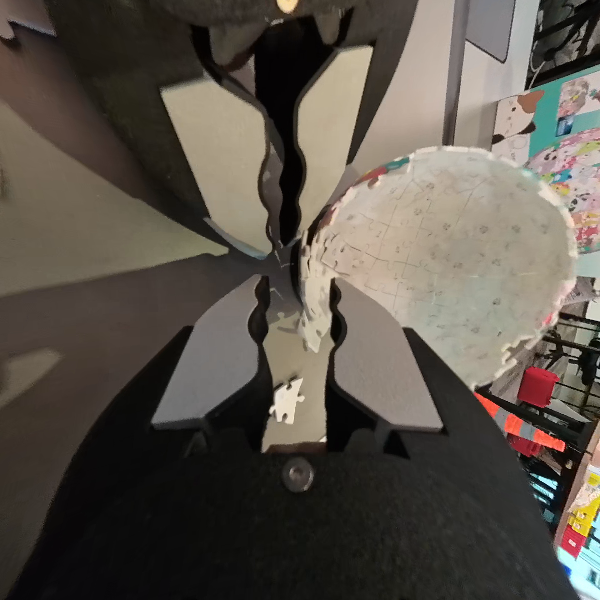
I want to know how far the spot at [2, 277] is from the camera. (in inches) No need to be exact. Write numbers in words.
four inches

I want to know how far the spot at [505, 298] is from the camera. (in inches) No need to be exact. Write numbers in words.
six inches

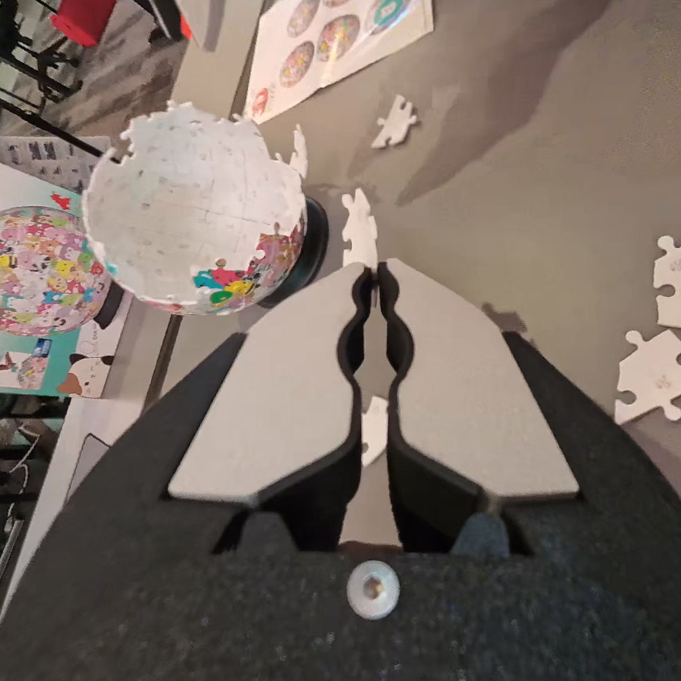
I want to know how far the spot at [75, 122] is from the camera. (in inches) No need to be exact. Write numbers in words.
one hundred thirty-one inches

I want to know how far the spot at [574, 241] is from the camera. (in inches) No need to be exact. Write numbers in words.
seven inches

